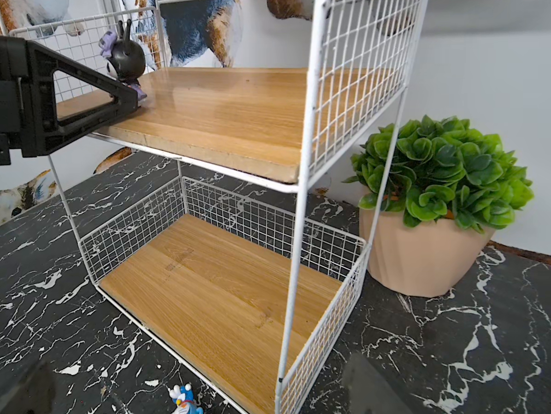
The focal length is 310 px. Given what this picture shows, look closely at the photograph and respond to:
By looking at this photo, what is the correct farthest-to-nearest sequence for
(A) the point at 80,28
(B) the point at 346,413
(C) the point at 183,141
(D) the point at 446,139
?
1. (A) the point at 80,28
2. (D) the point at 446,139
3. (B) the point at 346,413
4. (C) the point at 183,141

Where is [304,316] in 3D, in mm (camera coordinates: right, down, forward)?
(28, 119, 383)

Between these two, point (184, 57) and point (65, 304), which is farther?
point (184, 57)

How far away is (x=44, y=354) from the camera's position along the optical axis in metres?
0.325

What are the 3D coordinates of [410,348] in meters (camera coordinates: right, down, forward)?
(0.134, 0.139, 0.376)

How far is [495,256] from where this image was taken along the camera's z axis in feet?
1.611

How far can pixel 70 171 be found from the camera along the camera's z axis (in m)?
0.671

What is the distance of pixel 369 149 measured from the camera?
1.275ft

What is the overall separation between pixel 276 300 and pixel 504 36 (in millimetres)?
386

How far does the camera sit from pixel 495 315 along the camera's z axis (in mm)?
419

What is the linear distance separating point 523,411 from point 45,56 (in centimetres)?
46.0

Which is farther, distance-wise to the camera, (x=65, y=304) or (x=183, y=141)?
(x=65, y=304)

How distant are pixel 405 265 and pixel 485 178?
11.5 centimetres

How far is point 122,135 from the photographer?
8.31 inches

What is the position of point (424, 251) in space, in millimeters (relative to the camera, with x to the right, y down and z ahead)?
(146, 42, 369)

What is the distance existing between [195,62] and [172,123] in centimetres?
49.7

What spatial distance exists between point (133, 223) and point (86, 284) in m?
0.141

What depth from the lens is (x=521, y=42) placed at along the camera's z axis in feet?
1.373

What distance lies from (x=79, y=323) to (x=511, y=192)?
48.4 centimetres

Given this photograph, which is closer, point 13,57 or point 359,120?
point 13,57

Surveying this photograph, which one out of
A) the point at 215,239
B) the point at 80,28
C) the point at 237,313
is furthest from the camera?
the point at 80,28

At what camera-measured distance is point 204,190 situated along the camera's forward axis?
24.19 inches

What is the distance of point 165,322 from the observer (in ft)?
1.185
